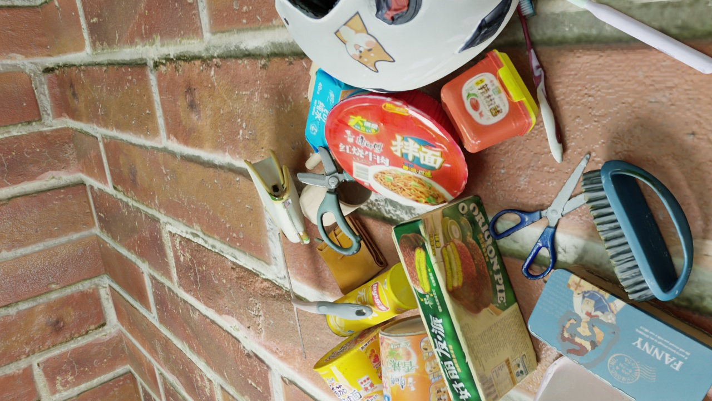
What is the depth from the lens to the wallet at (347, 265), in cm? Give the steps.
Edge pixels: (334, 228), (366, 281)
Actual size parallel to the image plane ≈ 10.8 cm
Size in pixels = √((366 − 334)² + (281 − 228)²) = 62 px
Focal length ≈ 510 px
Distance = focal length × actual size ÷ size in pixels = 510 × 10.8 ÷ 62 = 88.8 cm
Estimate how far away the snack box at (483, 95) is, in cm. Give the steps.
Edge pixels: (486, 54), (527, 132)
Actual size parallel to the image plane ≈ 9.8 cm
Size in pixels = √((527 − 486)² + (132 − 54)²) = 88 px
Distance = focal length × actual size ÷ size in pixels = 510 × 9.8 ÷ 88 = 56.8 cm
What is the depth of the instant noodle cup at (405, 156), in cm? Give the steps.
Edge pixels: (327, 148), (461, 148)
Actual size parallel to the image plane ≈ 17.1 cm
Size in pixels = 461 − 327 = 134 px
Distance = focal length × actual size ÷ size in pixels = 510 × 17.1 ÷ 134 = 65.1 cm
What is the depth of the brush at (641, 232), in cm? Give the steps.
Edge pixels: (614, 160), (673, 299)
Actual size parallel to the image plane ≈ 14.5 cm
Size in pixels = √((673 − 614)² + (299 − 160)²) = 151 px
Distance = focal length × actual size ÷ size in pixels = 510 × 14.5 ÷ 151 = 49.0 cm
